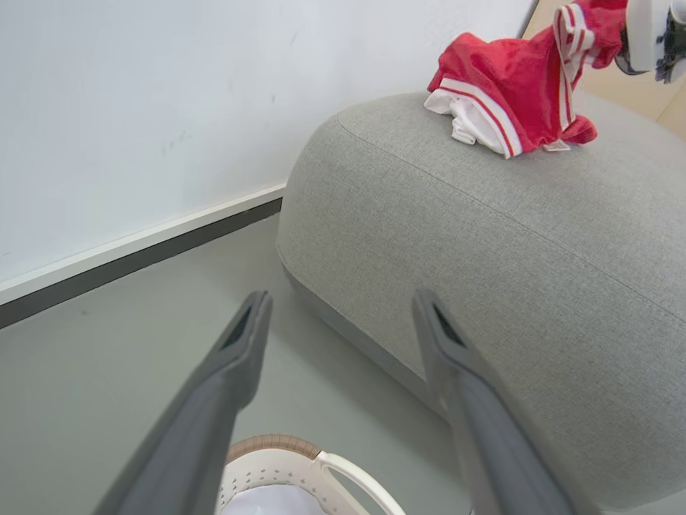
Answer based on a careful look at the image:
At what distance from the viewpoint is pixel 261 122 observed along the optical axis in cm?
62.8

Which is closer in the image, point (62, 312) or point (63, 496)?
point (63, 496)

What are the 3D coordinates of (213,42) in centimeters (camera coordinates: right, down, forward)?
(-17.8, -29.5, 47.7)

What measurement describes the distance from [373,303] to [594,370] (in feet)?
0.743

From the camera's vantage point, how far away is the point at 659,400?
282 mm

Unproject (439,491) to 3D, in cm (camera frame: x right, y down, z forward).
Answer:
(12.4, 30.1, 43.0)

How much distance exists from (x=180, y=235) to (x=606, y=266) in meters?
0.604

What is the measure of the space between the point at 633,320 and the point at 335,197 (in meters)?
0.308

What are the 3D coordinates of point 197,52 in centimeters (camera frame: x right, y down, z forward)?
(-19.6, -27.6, 46.8)

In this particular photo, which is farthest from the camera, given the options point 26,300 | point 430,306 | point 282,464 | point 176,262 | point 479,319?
point 176,262

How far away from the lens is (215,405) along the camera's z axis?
0.069 meters

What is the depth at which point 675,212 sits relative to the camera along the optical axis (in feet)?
1.191

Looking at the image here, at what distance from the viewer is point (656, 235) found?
32.5 cm

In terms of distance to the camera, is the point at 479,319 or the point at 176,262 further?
the point at 176,262

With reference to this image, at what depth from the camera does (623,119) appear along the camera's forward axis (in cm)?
55.3

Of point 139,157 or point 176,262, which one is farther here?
point 176,262

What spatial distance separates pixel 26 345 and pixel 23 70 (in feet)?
1.103

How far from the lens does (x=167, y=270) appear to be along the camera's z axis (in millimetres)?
593

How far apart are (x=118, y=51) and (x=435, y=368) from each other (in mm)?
495

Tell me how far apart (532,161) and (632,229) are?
0.379 feet

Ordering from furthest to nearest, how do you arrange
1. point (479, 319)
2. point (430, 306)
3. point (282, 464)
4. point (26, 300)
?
point (26, 300), point (479, 319), point (282, 464), point (430, 306)

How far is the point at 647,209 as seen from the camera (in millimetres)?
352

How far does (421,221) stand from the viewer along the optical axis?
36.1cm
